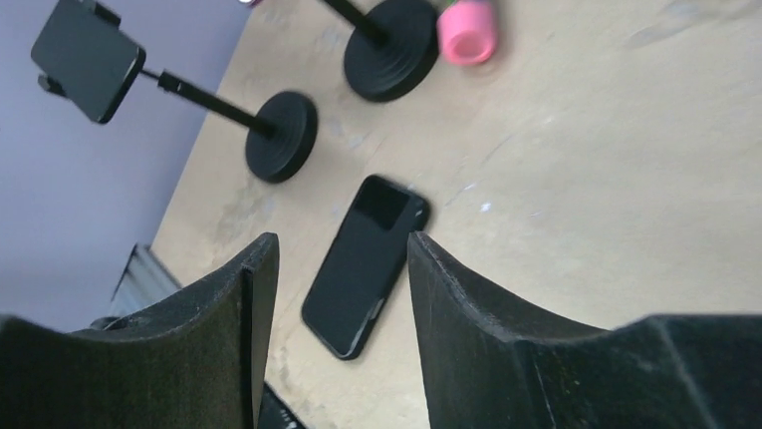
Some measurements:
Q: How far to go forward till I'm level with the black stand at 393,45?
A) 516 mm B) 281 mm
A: B)
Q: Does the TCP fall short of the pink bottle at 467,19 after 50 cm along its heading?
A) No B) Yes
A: A)
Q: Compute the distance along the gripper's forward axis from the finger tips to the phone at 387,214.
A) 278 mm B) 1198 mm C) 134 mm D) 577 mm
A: C)
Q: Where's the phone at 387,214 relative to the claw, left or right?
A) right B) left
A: A)
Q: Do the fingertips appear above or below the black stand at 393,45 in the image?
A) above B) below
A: B)
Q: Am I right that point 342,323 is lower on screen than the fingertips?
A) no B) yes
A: B)
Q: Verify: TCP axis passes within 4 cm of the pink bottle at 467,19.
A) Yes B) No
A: B)
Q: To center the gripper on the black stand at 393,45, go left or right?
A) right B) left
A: A)
